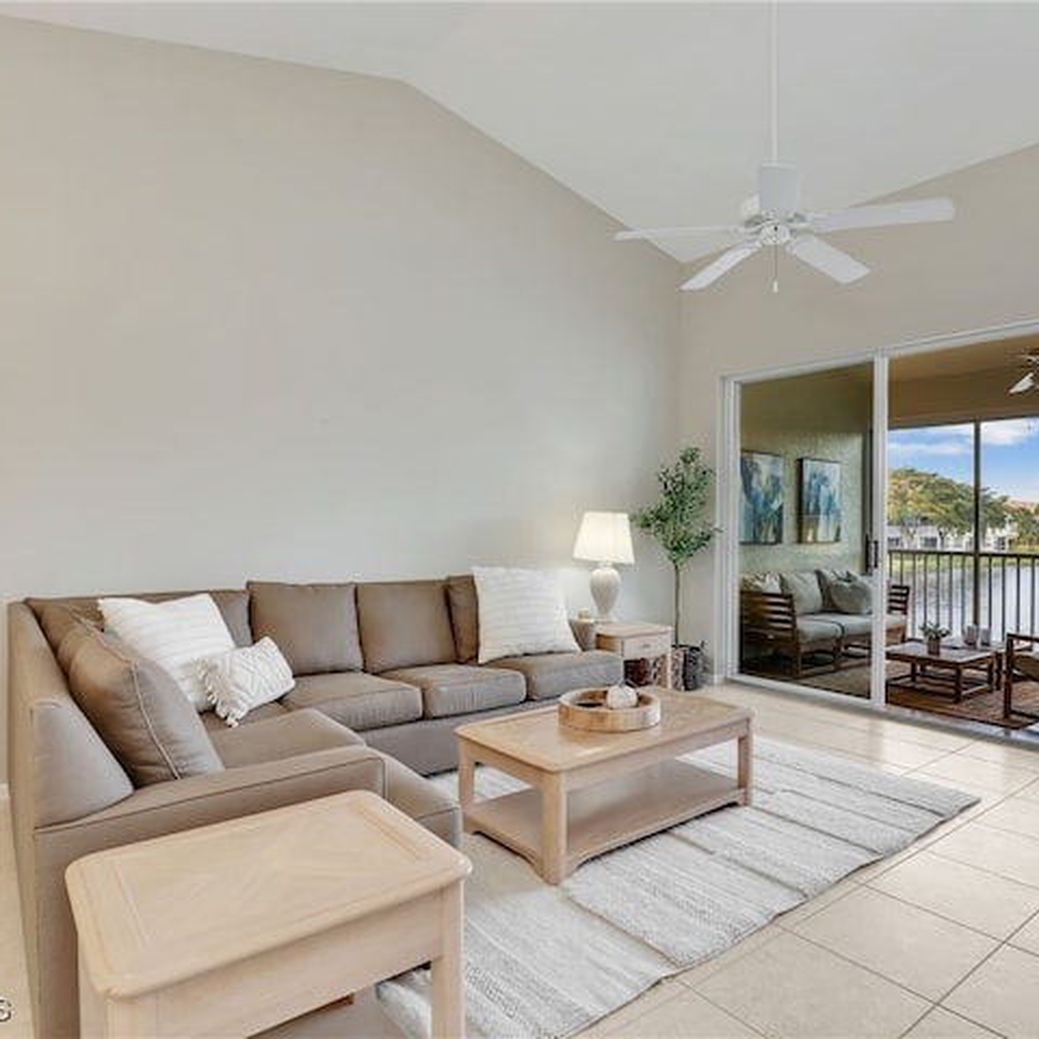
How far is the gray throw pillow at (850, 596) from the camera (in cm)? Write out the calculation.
Edge pixels: (829, 597), (872, 597)
True size ≈ 29.6 cm
Apparent size = 872 - 829 = 43 px
Focal length ≈ 750 px
Depth = focal length · true size / apparent size = 750 · 29.6 / 43 = 516.3 cm
